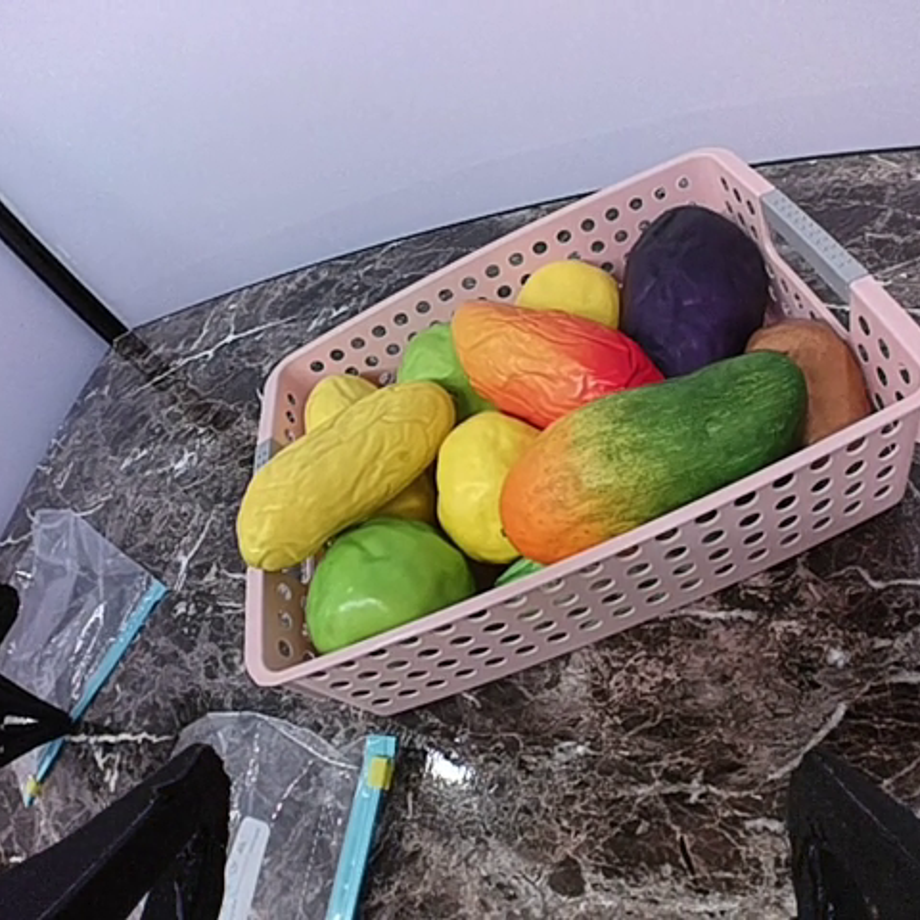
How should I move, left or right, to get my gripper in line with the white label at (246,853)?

I'd say left.

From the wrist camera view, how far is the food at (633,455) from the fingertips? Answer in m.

0.136 m, roughly.

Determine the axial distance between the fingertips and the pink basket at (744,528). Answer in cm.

13.4 cm.

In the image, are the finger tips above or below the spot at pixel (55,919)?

In the image, the finger tips are above the spot at pixel (55,919).

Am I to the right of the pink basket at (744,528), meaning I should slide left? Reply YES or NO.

NO

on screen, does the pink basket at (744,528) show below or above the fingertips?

In the photo, the pink basket at (744,528) is above the fingertips.

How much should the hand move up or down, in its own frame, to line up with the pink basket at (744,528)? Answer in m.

You'd move 0.033 m down.

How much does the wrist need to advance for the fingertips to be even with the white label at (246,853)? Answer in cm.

Around 8.8 cm to go.

